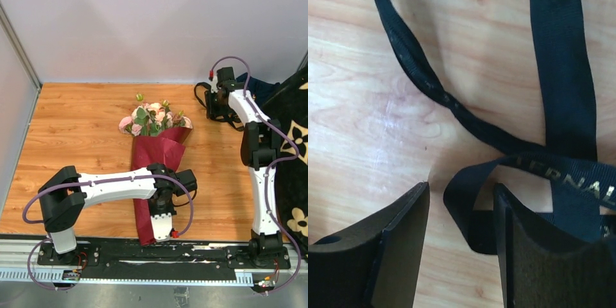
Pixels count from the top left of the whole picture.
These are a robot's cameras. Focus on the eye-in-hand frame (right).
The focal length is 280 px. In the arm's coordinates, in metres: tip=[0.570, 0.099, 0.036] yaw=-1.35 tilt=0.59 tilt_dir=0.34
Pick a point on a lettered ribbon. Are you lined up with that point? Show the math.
Lettered ribbon: pixel (574, 173)
Spot straight below the gripper: (460, 188)
Error right in the picture ≈ 0.056 m
Error up in the picture ≈ 0.014 m
Picture right, in the arm's axes = (cos(yaw), sin(yaw)) = (cos(-1.35), sin(-1.35)) = (0.219, -0.976)
Picture up, in the arm's axes = (-sin(yaw), cos(yaw)) = (0.976, 0.219)
Move = error right * picture right + error up * picture up = 0.056 * (0.219, -0.976) + 0.014 * (0.976, 0.219) = (0.026, -0.052) m
Goal = tip + move = (0.570, 0.099) + (0.026, -0.052) = (0.596, 0.047) m
Length of the move = sqrt(0.026^2 + (-0.052)^2) = 0.058 m
Lined up (within 0.02 m)? 0.058 >= 0.02, so no
